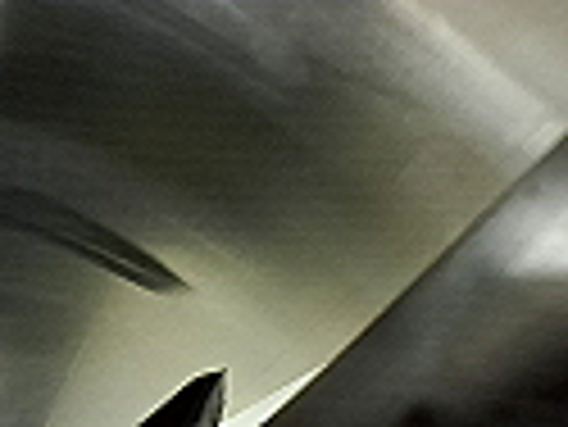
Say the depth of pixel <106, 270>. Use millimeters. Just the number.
217
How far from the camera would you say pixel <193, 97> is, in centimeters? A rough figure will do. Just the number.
15
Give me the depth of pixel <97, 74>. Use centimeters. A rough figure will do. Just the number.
13
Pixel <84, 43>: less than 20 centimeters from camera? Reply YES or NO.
YES
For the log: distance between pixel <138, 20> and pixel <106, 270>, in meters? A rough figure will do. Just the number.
0.14
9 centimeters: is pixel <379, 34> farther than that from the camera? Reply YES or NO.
YES
